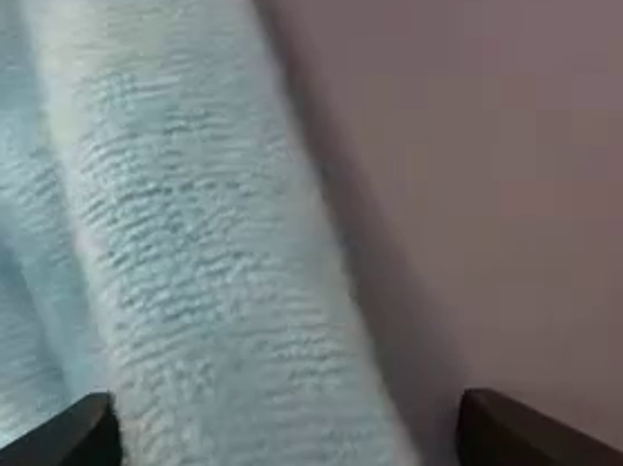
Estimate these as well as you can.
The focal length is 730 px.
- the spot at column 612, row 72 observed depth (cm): 11.6
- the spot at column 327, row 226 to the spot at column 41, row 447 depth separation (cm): 3.8
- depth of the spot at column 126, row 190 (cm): 11.2
